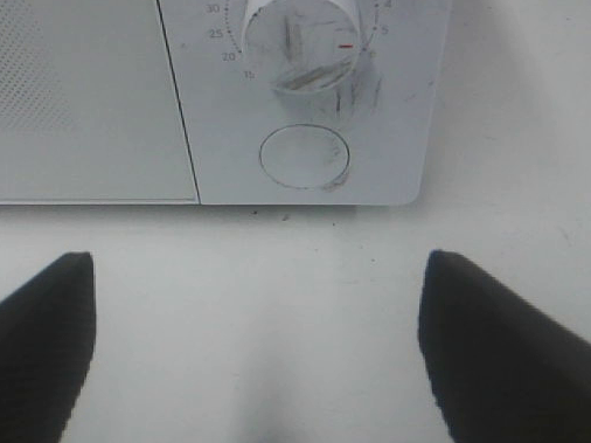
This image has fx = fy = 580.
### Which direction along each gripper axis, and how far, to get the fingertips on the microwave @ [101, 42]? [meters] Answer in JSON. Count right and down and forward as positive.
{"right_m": -0.053, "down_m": -0.032, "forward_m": 0.103}

